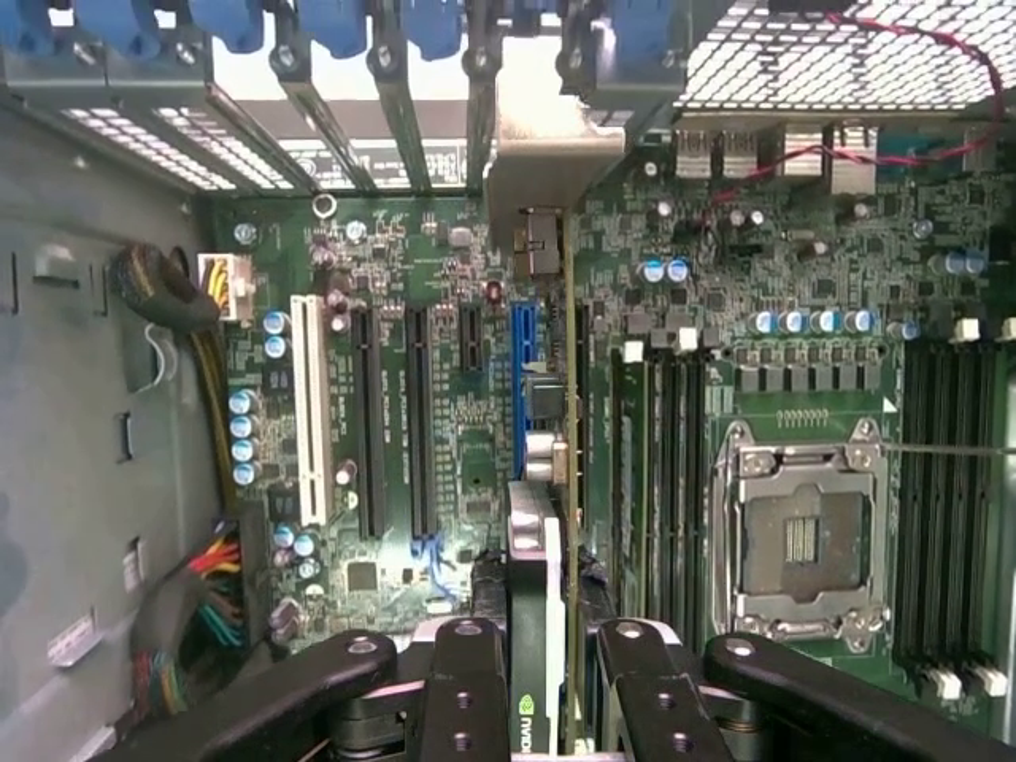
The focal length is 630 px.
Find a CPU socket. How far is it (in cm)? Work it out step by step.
Location: (802, 508)
Edges: (799, 445), (801, 639)
Apparent size = sqrt((801 - 799)**2 + (639 - 445)**2) = 194 px
Real size ~ 8.3 cm
Distance from the camera = focal length * real size / apparent size = 630 * 8.3 / 194 = 27.0 cm
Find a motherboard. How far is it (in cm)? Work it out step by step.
Location: (764, 342)
Edges: (234, 392), (989, 451)
Apparent size = sqrt((989 - 234)**2 + (451 - 392)**2) = 757 px
Real size ~ 30.7 cm
Distance from the camera = focal length * real size / apparent size = 630 * 30.7 / 757 = 25.5 cm
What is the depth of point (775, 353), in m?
0.254
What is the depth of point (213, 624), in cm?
21.3
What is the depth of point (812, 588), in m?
0.263
